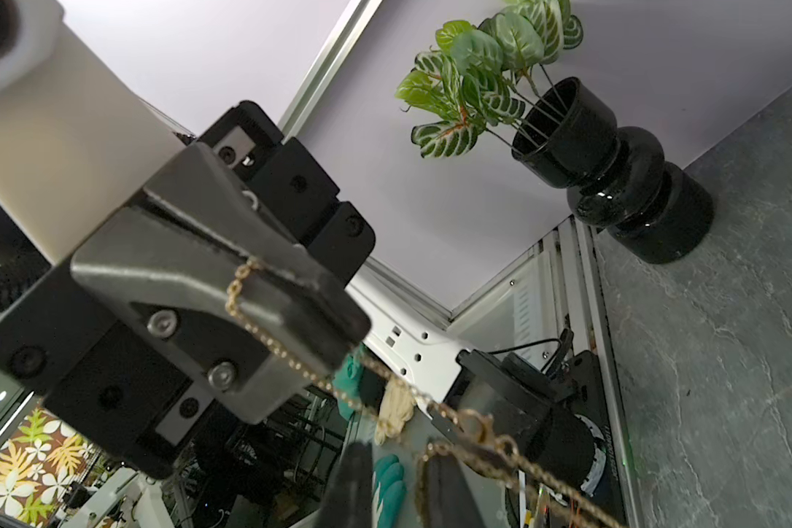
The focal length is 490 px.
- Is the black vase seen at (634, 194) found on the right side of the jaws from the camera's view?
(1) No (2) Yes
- 2
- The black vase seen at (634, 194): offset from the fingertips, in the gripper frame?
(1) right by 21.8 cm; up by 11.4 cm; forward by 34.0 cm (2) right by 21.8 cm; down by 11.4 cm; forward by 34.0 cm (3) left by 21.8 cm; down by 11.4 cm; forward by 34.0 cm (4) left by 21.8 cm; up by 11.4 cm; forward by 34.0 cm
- 2
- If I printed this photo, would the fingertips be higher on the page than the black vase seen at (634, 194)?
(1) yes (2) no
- 2
